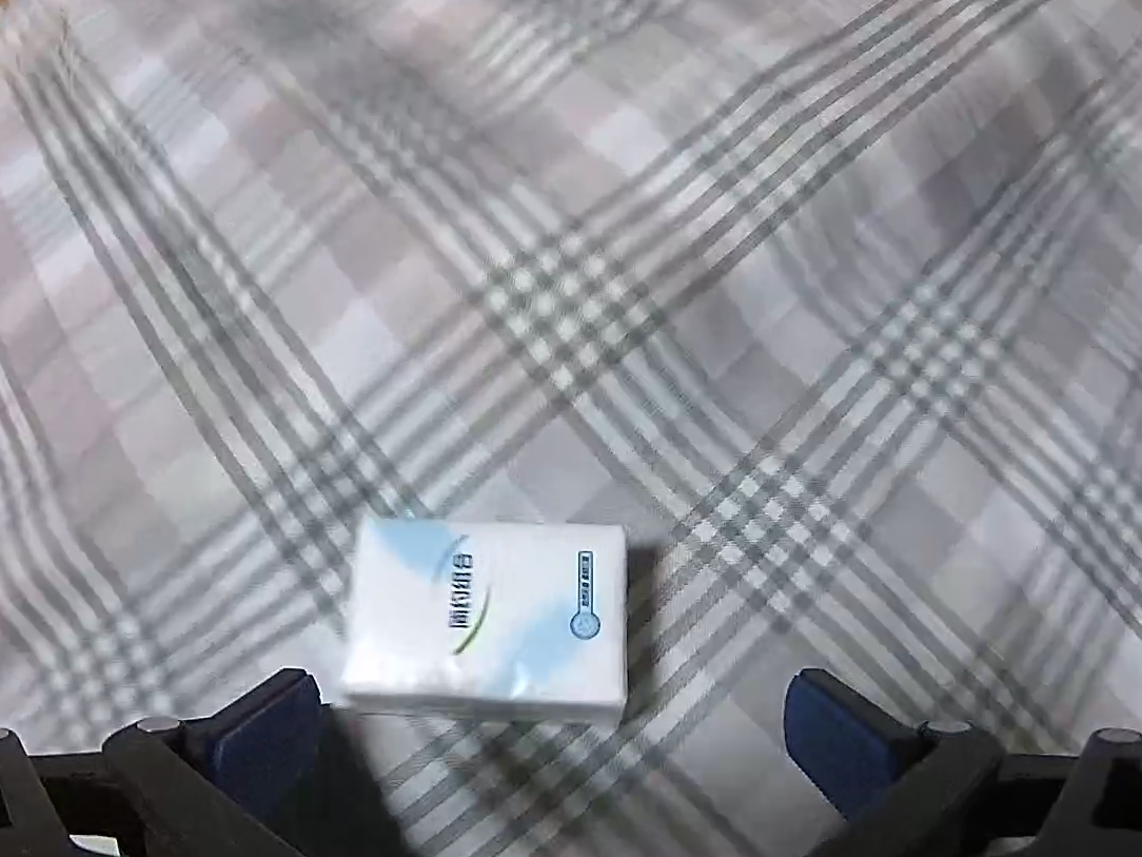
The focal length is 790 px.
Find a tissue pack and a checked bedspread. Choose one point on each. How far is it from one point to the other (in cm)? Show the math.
Tissue pack: pixel (489, 619), depth: about 19.3 cm
Checked bedspread: pixel (655, 232), depth: about 24.3 cm
Difference in the image plane: about 12.6 cm
Depth difference = 24.3 - 19.3 = 5.0 cm
Distance = sqrt(difference in the image plane^2 + depth difference^2) = sqrt(12.6^2 + 5.0^2) = 13.6 cm
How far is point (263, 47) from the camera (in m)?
0.267
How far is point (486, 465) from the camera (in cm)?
23.1
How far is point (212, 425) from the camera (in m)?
0.228
